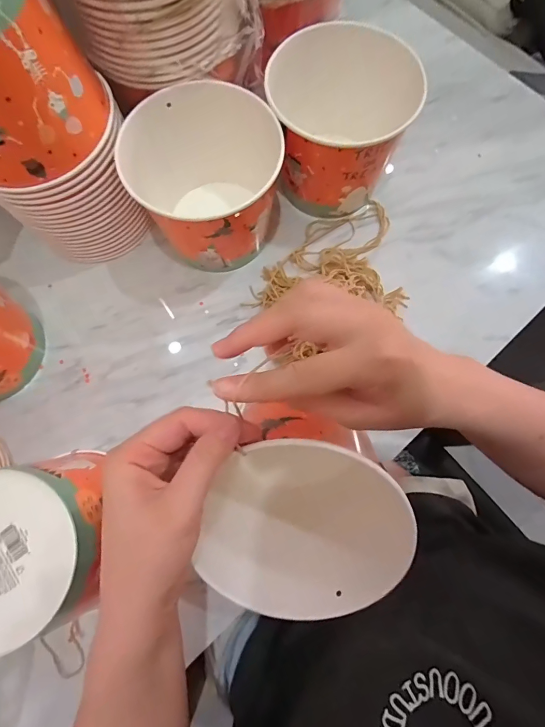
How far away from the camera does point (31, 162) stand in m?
0.338

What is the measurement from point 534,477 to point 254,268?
364 mm

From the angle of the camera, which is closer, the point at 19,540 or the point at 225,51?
the point at 19,540

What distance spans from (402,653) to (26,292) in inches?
21.02

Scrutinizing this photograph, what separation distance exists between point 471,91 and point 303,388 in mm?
591

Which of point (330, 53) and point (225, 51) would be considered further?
point (330, 53)

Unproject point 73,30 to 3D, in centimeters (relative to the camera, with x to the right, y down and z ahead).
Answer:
(-18.6, -31.2, 35.4)

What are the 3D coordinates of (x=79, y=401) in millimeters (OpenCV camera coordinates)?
(-227, 44, 442)

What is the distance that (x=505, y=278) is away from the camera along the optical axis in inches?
18.79

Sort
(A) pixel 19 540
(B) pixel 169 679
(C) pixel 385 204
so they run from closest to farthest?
(B) pixel 169 679, (A) pixel 19 540, (C) pixel 385 204

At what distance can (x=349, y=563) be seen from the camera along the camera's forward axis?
0.323 meters

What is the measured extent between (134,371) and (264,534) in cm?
23.8

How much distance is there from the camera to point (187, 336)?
0.461 meters

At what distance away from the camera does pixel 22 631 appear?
0.884 feet

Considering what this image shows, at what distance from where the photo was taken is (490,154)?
523 mm

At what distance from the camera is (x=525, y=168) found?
0.525 meters

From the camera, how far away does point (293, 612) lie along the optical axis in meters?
0.296

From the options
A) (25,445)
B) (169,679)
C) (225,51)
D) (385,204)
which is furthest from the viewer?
(385,204)

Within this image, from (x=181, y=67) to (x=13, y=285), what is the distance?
32.3 centimetres

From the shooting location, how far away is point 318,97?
493 mm

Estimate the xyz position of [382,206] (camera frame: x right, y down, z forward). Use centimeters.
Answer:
(14.4, -20.7, 49.7)

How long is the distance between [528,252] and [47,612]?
0.623 m

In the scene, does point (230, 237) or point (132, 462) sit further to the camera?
point (230, 237)
